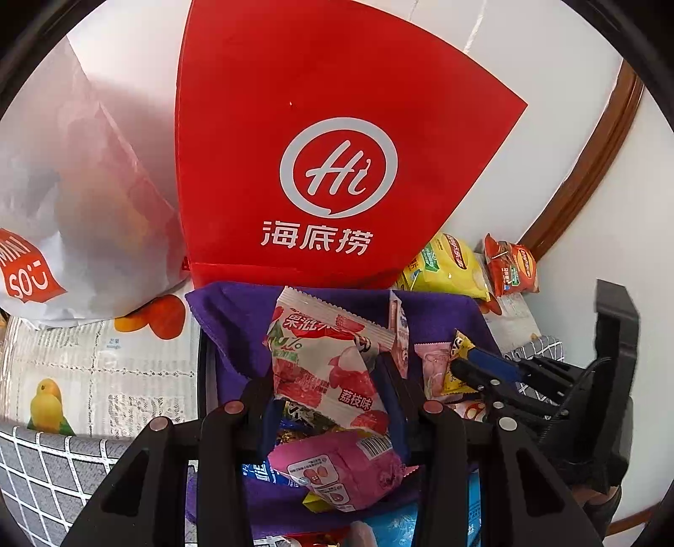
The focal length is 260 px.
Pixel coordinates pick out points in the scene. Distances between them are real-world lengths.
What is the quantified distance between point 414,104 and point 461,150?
0.06 meters

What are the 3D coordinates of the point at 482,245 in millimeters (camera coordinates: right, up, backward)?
(328, 103, -493)

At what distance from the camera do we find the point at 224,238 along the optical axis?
7.73 inches

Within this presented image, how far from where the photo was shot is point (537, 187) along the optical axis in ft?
1.27

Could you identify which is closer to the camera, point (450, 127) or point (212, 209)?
point (450, 127)

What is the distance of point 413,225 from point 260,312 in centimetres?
16.3

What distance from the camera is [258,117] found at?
121 millimetres

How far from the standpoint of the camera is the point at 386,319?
0.29 m

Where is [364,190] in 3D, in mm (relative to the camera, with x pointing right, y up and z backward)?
(24, 77, -184)

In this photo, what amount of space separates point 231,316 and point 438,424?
20.1 centimetres

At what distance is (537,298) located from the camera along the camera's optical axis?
0.52 meters

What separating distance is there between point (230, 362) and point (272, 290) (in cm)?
7.9

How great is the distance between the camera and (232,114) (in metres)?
0.12

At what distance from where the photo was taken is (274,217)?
19.1 centimetres

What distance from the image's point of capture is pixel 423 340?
11.52 inches

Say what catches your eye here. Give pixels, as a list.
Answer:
- white plastic bag (63, 189)

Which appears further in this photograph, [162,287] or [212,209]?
[162,287]

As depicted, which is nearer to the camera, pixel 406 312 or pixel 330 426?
pixel 330 426
